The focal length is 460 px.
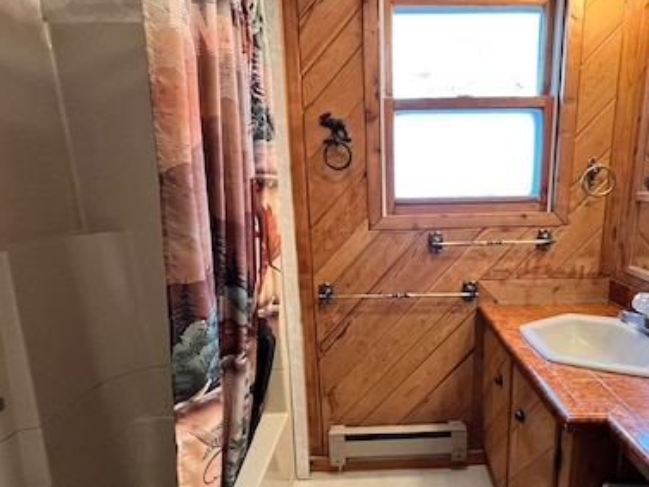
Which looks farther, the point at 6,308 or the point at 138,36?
the point at 138,36

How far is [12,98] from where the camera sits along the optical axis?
70.1 inches

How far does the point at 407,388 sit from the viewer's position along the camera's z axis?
2086mm

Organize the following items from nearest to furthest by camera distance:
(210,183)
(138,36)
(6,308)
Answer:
1. (210,183)
2. (6,308)
3. (138,36)

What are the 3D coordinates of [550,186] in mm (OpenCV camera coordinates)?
(996, -246, 1917)

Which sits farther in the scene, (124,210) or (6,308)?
(124,210)

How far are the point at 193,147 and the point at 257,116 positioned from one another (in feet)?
1.89

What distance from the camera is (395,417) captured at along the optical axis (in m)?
2.11

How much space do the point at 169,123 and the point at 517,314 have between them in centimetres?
147

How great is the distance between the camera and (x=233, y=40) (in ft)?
4.67

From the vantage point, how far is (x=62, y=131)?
1.99 meters

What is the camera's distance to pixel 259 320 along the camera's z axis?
5.59 ft

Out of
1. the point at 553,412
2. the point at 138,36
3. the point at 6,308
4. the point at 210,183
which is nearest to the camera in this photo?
the point at 553,412

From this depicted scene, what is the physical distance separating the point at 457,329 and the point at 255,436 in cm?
98

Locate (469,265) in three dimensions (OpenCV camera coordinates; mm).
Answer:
(656, 105, 1975)

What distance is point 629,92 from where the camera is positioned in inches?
69.9

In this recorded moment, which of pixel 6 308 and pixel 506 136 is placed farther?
pixel 506 136

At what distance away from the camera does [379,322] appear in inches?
81.5

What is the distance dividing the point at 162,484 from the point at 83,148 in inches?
54.7

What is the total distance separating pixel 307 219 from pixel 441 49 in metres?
0.91

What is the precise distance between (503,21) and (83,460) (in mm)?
2372

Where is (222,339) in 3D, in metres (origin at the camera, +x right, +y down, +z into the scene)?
(-0.30, 0.30, 1.44)

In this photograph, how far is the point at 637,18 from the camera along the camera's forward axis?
5.75ft
